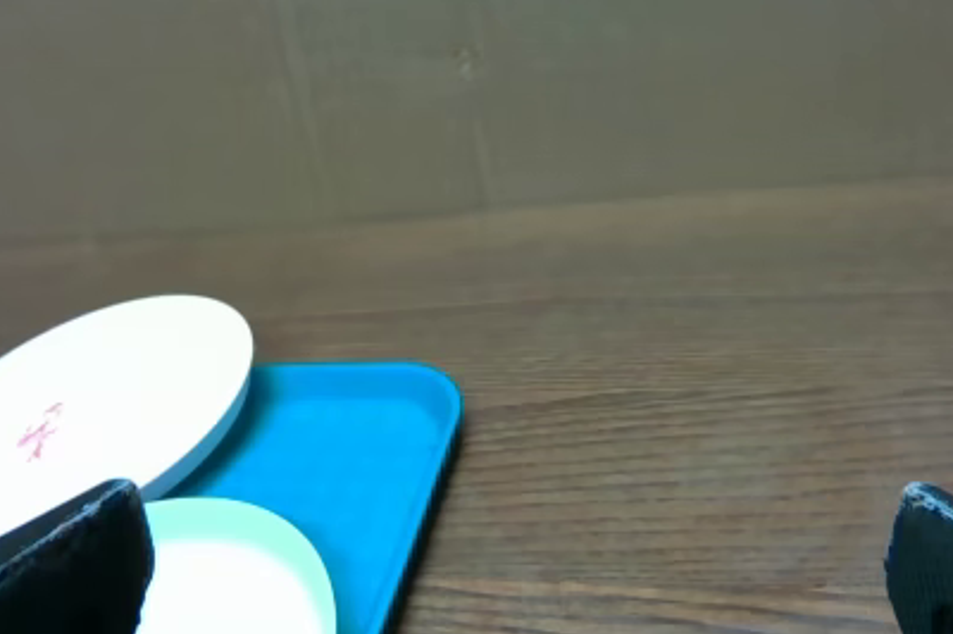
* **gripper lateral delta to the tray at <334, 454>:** 9 centimetres to the left
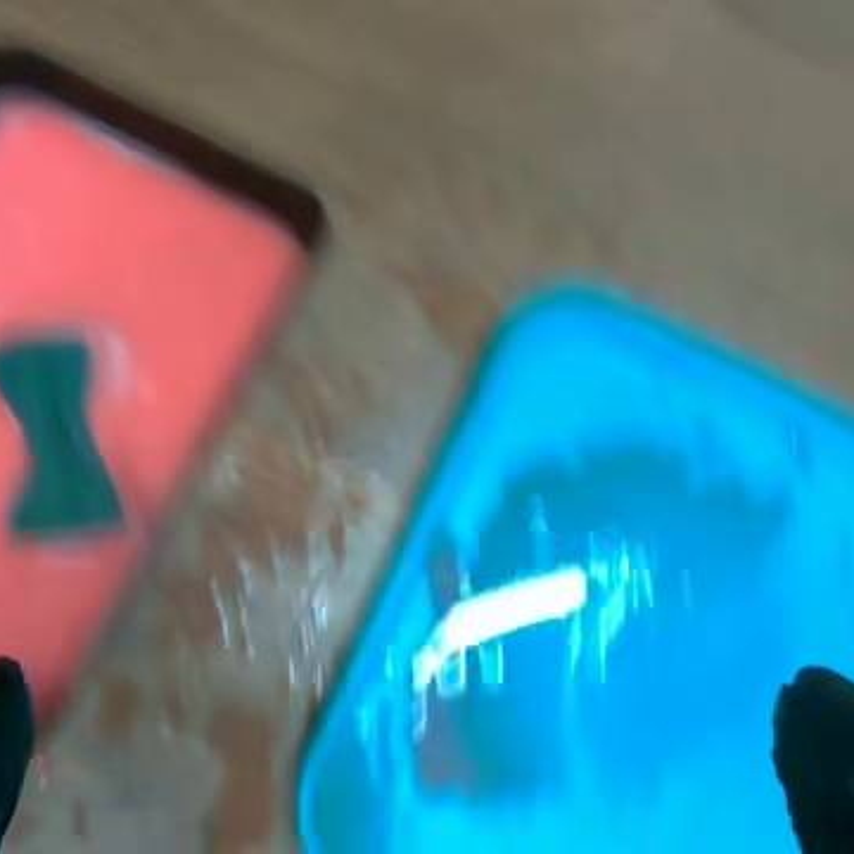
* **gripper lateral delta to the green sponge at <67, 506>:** 15 centimetres to the left
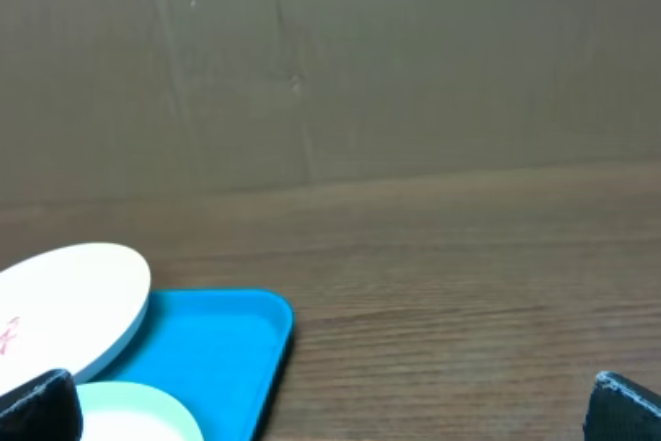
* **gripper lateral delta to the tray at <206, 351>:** 9 centimetres to the left
